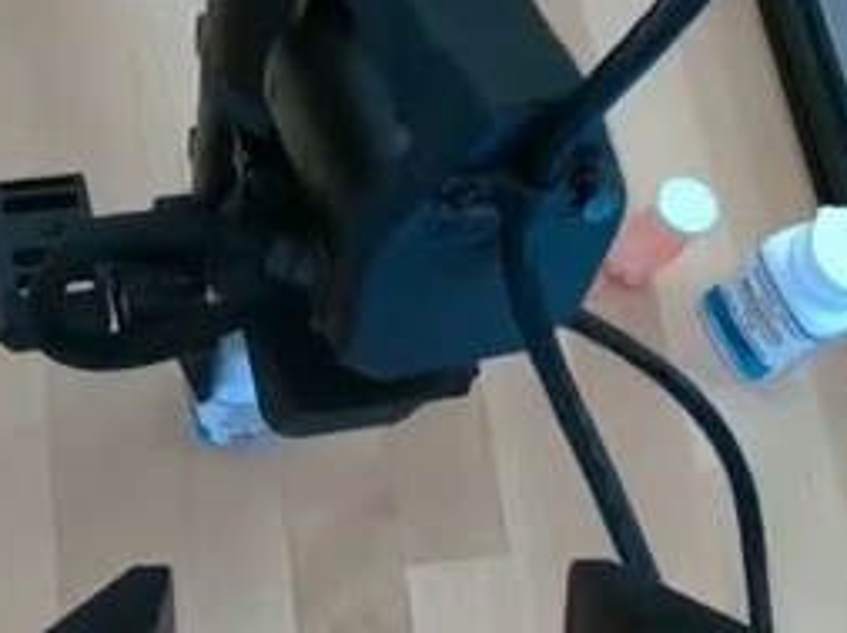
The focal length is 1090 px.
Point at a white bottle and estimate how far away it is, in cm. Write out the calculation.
Pixel: (791, 303)
Edges: (773, 234), (831, 336)
Apparent size = √((831 - 773)² + (336 - 234)²) = 117 px
Actual size ≈ 4.9 cm
Distance from the camera = focal length · actual size / apparent size = 1090 · 4.9 / 117 = 45.6 cm
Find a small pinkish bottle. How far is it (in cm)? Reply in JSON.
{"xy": [677, 216], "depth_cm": 45.4}
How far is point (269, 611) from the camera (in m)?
0.441
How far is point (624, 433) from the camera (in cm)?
48.8
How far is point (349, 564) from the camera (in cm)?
45.2
